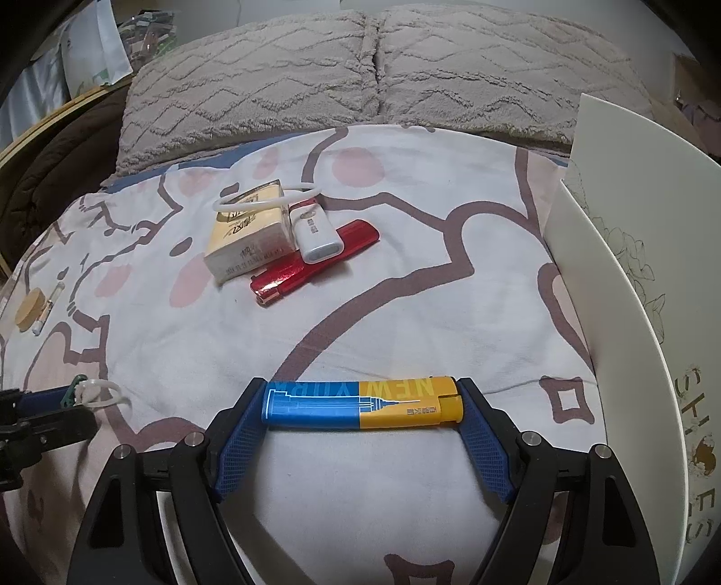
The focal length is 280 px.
The blue-and-yellow lighter at (363, 403) lies at roughly 4 in from the camera.
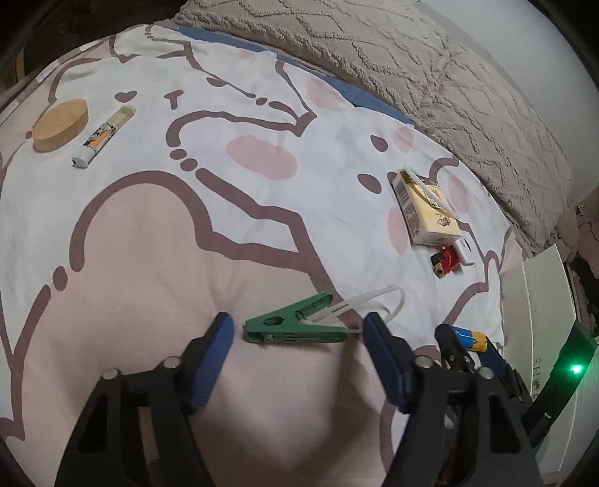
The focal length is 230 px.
The green plastic clothes peg at (296, 326) lies at roughly 4 in from the camera.
